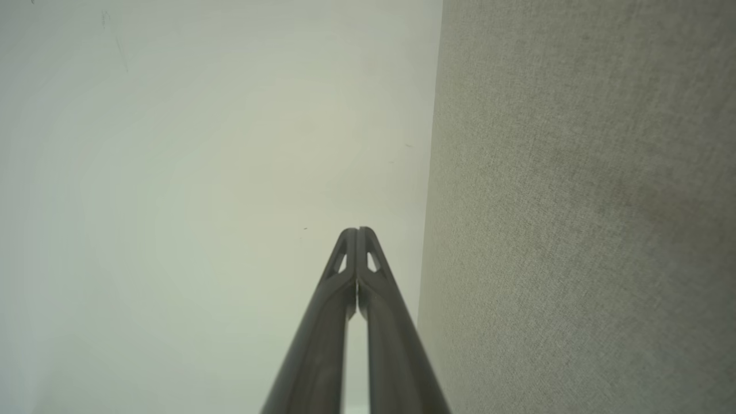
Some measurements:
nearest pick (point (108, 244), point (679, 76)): Point (679, 76).
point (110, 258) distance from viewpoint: 0.55 m.
